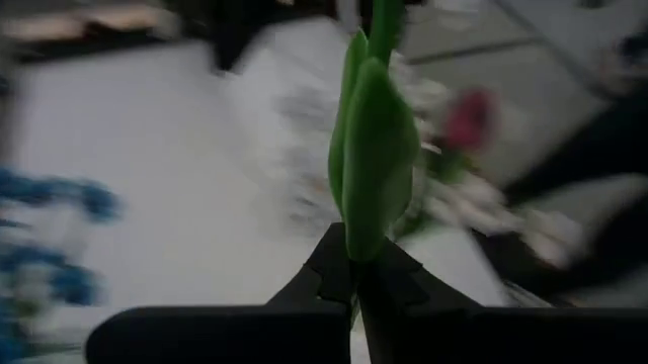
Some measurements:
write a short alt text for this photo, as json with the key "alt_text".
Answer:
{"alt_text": "a blurry, dim view from a gripper with dark fingers at a green leafy-looking object, with artificial-looking flowers in the background"}
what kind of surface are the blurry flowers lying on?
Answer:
a flat white surface
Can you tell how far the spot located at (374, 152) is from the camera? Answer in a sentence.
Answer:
Judging by eye, the spot located at (374, 152) is 7.6 centimetres from the camera.
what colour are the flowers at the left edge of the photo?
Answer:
blue
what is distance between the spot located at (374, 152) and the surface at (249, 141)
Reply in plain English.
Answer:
Straight-line distance, the spot located at (374, 152) to the surface at (249, 141): 57.4 centimetres.
